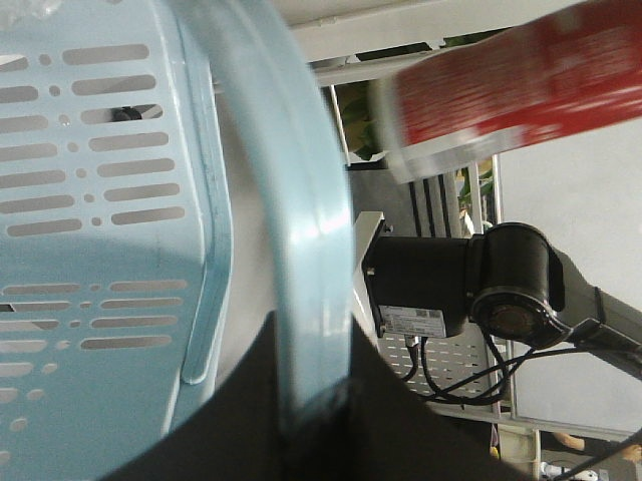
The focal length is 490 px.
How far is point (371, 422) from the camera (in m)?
0.070
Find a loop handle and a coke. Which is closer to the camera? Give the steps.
Loop handle: at (312, 230), depth ≈ 7.3 cm
Coke: at (522, 84), depth ≈ 20.5 cm
Comparison: 7.3 < 20.5
Closer to the camera: loop handle
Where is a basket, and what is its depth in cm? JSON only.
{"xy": [101, 200], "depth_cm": 27.0}
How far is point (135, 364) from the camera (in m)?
0.235
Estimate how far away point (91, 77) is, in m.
0.252
